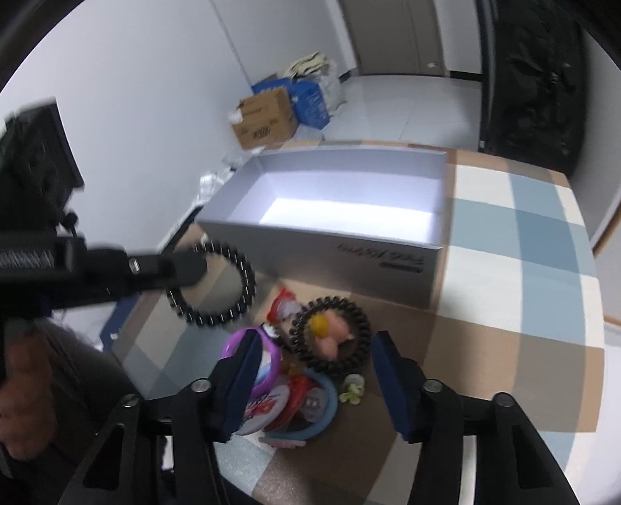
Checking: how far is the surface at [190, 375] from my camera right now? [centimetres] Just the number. 16.9
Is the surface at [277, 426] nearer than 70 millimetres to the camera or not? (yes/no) No.
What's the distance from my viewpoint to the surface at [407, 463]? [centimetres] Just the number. 9.5
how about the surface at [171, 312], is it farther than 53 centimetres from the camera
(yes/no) No.
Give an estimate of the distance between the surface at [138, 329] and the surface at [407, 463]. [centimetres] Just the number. 26.7
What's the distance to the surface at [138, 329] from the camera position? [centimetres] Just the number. 21.6
